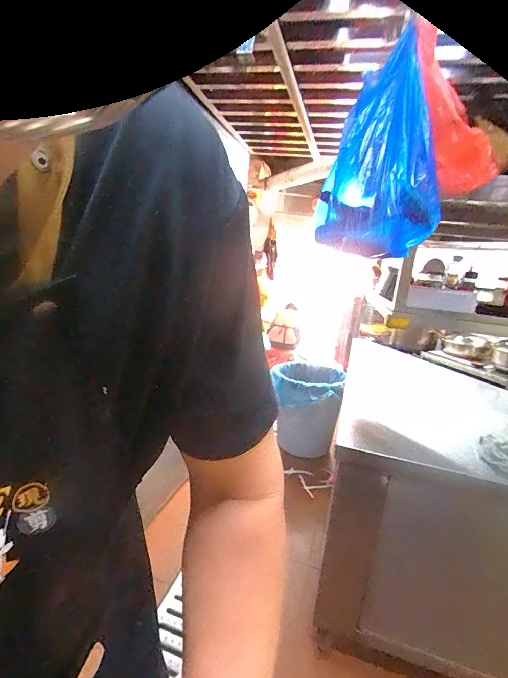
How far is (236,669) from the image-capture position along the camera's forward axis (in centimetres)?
25.7

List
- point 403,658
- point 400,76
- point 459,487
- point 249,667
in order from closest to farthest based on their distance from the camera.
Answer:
point 249,667, point 400,76, point 459,487, point 403,658

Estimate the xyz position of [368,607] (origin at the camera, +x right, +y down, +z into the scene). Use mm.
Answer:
(353, 825, 1079)

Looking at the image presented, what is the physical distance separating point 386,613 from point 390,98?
53.15 inches

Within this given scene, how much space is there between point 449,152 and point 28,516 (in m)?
0.86

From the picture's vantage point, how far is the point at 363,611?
3.557 ft

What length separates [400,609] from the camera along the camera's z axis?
1.02 m

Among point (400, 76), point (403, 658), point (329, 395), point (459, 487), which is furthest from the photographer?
point (329, 395)

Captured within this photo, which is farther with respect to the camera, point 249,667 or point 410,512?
point 410,512

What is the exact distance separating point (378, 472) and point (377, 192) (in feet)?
2.58

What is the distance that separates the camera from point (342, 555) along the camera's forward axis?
1.16 m

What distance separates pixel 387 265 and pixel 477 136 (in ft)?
2.62

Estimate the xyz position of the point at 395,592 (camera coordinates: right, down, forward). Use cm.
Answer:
(41.8, 75.0, 103.6)

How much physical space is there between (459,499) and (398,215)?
0.77 m

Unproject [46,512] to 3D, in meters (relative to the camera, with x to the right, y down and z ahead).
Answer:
(-0.129, 0.108, 0.219)

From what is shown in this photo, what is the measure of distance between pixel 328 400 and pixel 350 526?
111.9cm

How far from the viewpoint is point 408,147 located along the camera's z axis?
655mm

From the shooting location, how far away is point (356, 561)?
1.12m

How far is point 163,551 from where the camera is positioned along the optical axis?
0.51 meters

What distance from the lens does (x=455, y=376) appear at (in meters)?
2.19

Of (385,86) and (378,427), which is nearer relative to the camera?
(385,86)

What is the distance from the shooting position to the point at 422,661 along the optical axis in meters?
1.01

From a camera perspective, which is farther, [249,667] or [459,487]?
[459,487]
